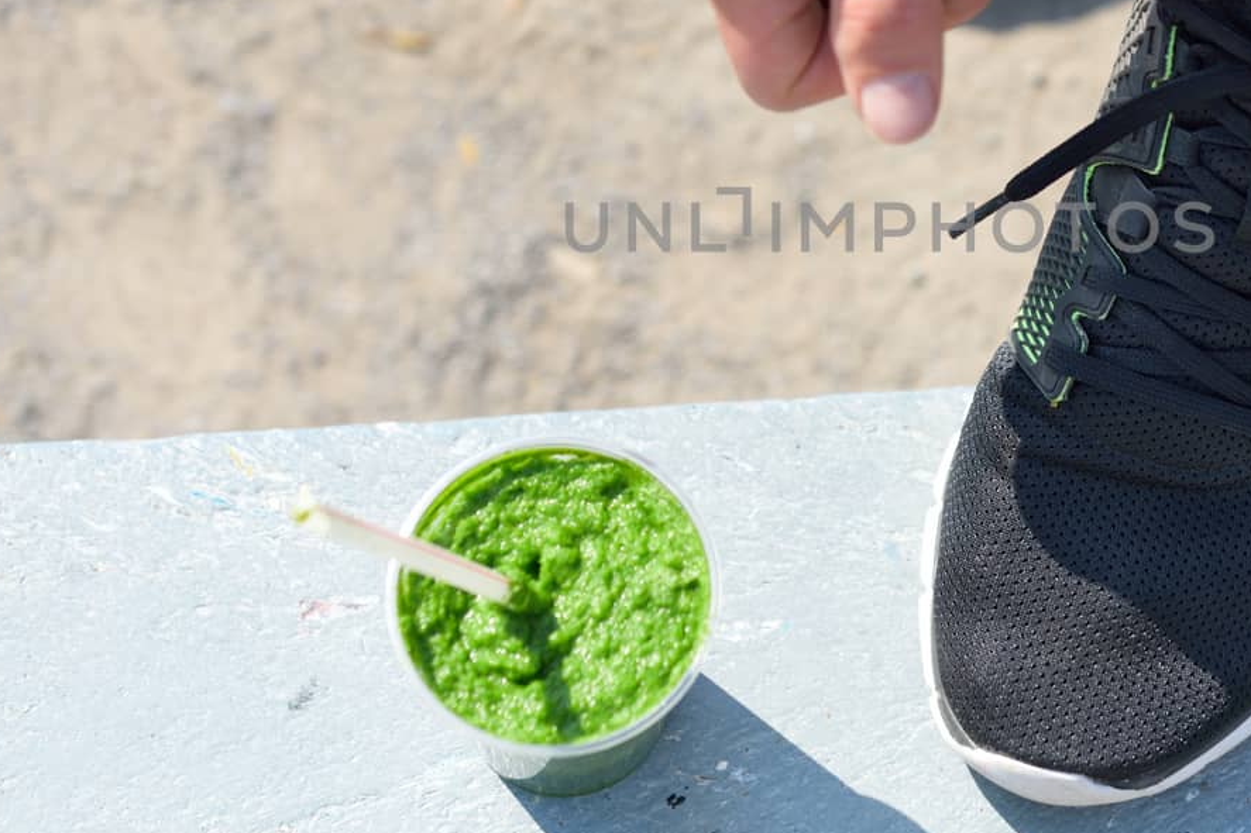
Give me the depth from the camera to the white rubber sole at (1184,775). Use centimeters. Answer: 50.3 cm
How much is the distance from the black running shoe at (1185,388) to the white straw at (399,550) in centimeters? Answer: 19.6 cm
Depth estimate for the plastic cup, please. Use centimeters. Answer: 46.2 cm
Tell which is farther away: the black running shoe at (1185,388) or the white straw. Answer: The black running shoe
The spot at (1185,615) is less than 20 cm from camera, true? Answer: No
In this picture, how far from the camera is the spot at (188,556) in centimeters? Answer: 54.6 cm
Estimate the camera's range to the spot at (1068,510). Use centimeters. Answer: 51.5 cm
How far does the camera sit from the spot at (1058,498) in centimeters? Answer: 51.7 cm
